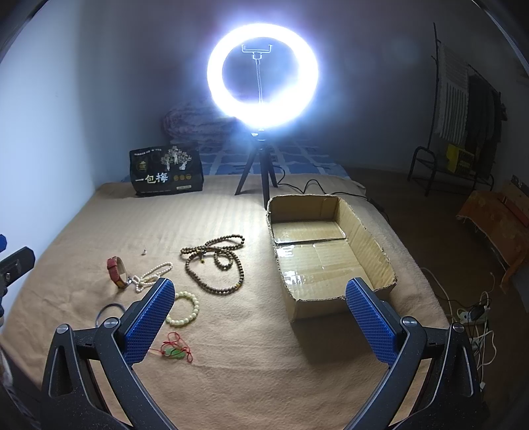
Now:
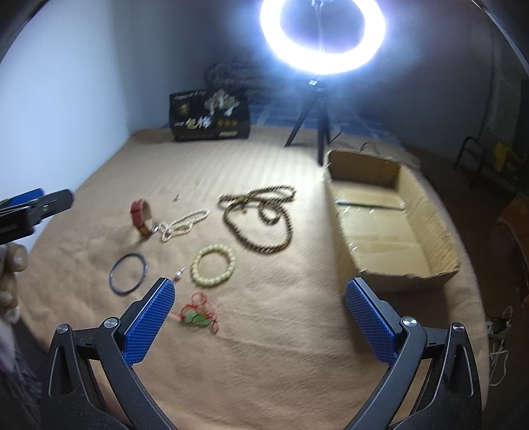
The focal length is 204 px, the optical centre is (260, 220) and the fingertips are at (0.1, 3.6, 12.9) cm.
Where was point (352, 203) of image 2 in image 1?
[294, 242]
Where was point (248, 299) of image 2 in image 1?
[212, 333]
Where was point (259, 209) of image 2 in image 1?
[215, 258]
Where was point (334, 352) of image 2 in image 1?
[290, 367]
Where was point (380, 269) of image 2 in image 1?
[320, 295]
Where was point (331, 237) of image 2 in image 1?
[277, 275]
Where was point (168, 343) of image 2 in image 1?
[154, 375]
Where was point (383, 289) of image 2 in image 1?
[322, 311]
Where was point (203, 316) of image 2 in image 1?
[179, 350]
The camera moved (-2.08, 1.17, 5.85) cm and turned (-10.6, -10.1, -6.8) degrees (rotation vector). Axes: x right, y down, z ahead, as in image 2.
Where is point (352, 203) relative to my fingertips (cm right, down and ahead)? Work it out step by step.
Same point in image 1: (294, 242)
Lens distortion: too large to triangulate
Estimated depth ≈ 32.3 cm
Right of the camera ≈ 15.7 cm
Down from the camera ≈ -2.8 cm
Offset = (right, down, depth) - fingertips = (15.7, -2.8, 32.3) - (0.1, 3.6, 12.9) = (15.6, -6.4, 19.4) cm
If I closed now, would that point be between the fingertips? no
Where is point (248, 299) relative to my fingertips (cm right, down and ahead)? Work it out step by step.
Same point in image 1: (212, 333)
Lens distortion: too large to triangulate
Estimated depth ≈ 22.2 cm
Right of the camera ≈ -1.4 cm
Down from the camera ≈ 9.1 cm
Offset = (right, down, depth) - fingertips = (-1.4, 9.1, 22.2) - (0.1, 3.6, 12.9) = (-1.5, 5.5, 9.3) cm
If I closed now, would that point be between the fingertips? no
